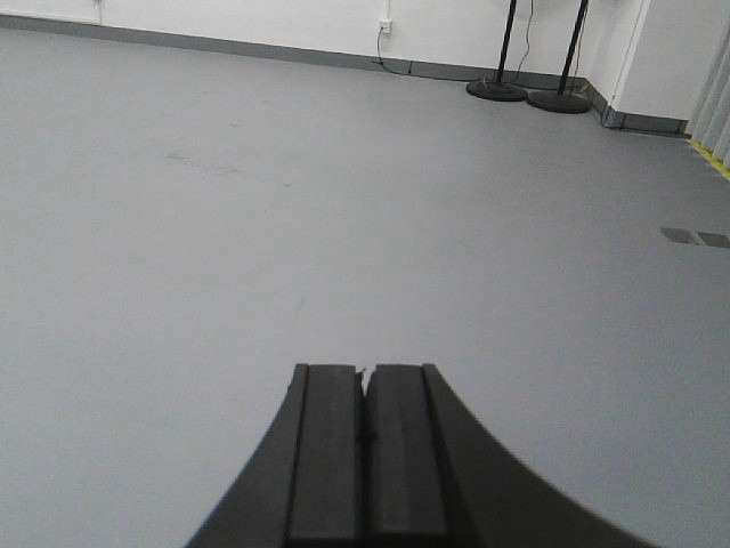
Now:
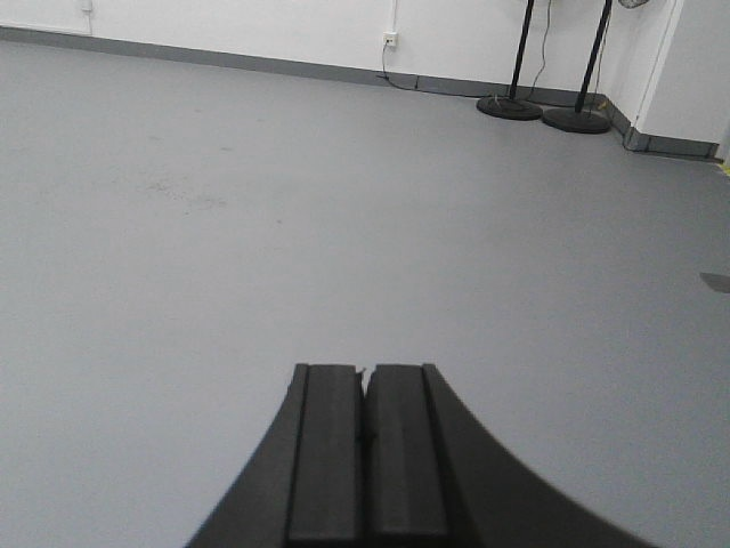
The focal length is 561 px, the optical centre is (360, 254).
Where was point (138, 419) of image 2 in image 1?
[177, 333]
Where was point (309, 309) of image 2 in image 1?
[317, 254]
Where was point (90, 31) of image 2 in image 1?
[100, 20]
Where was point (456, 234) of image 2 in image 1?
[446, 197]
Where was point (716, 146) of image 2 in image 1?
[686, 123]
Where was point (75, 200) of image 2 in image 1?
[102, 167]
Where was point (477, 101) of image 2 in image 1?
[466, 84]
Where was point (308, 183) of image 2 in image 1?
[311, 154]
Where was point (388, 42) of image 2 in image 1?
[382, 29]
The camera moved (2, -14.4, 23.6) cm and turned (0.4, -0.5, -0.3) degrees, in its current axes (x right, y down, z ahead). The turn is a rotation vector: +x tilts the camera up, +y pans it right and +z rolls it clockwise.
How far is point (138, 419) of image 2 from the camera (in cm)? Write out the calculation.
Match in image 1: (177, 333)
Lens distortion: small
Without the rotation = (177, 333) rotated by (-0.4, 0.5, 0.3) degrees = (182, 336)
Parallax in y = 336 − 419 = -83 px
Pixels from centre = 336 − 254 = 82 px
Depth = (focal length × move down − pixels from centre × move ahead) / parallax = (561 × (-14.4) − 82 × 23.6) / (-83) = (-8078.4 − 1935.2) / (-83) = -10013.6 / (-83) = 120.6 cm
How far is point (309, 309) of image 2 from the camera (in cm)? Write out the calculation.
Match in image 1: (317, 254)
Lens distortion: small
Without the rotation = (317, 254) rotated by (-0.4, 0.5, 0.3) degrees = (322, 258)
Parallax in y = 258 − 309 = -51 px
Pixels from centre = 258 − 254 = 4 px
Depth = (focal length × move down − pixels from centre × move ahead) / parallax = (561 × (-14.4) − 4 × 23.6) / (-51) = (-8078.4 − 94.4) / (-51) = -8172.8 / (-51) = 160.3 cm
